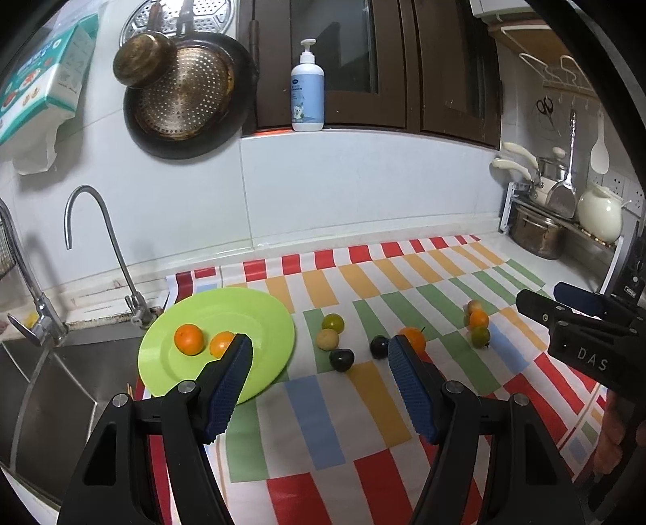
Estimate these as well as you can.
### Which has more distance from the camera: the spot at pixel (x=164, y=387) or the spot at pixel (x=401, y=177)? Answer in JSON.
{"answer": "spot at pixel (x=401, y=177)"}

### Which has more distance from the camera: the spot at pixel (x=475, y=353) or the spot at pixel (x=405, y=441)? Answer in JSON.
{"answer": "spot at pixel (x=475, y=353)"}

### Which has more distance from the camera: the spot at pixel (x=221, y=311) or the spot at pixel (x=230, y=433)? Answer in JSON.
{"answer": "spot at pixel (x=221, y=311)"}

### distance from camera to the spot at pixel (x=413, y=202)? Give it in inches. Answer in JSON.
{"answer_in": 20.1}

